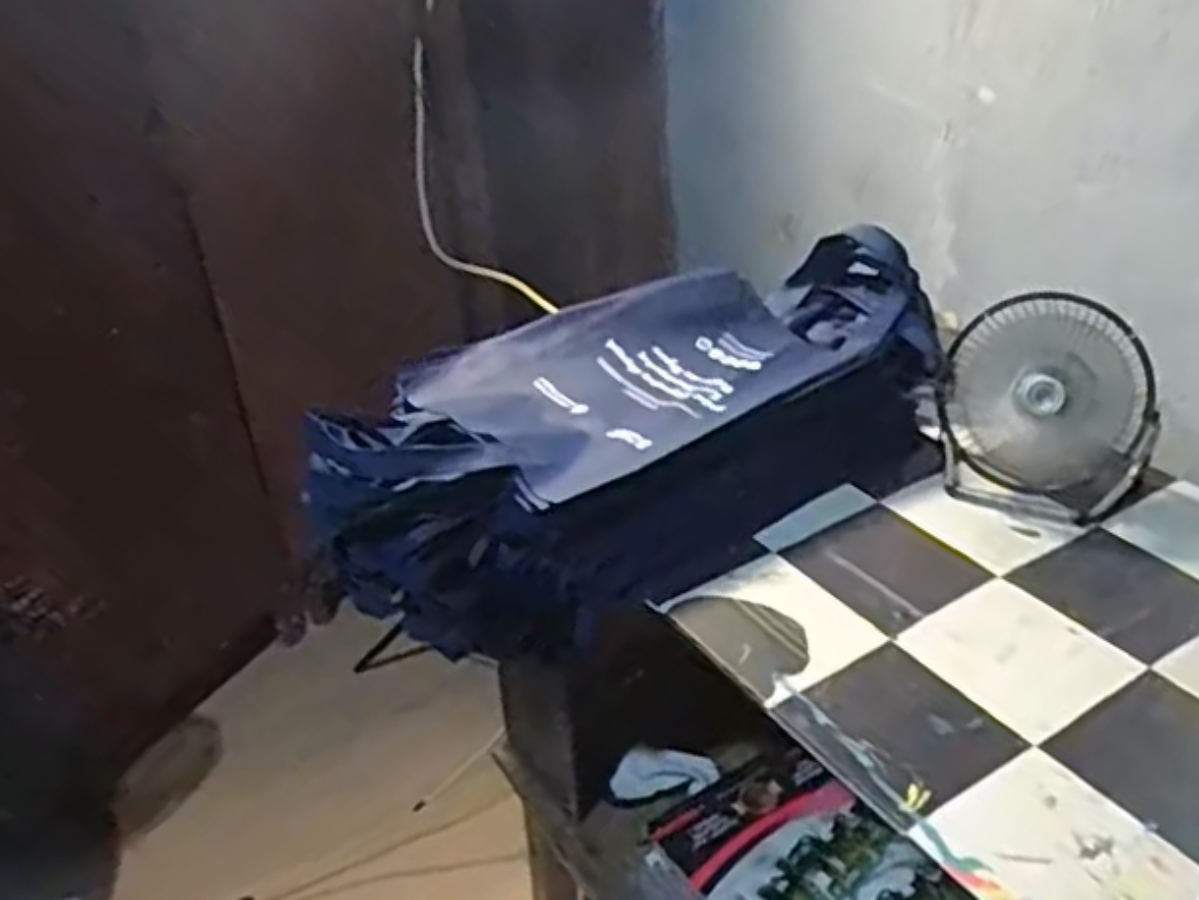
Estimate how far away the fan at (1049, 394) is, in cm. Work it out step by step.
Edges: (1050, 291), (1050, 520)
True size ≈ 20.7 cm
Size in the image = 520 - 291 = 229 px
Focal length ≈ 1100 px
Depth = focal length * true size / size in the image = 1100 * 20.7 / 229 = 99.4 cm
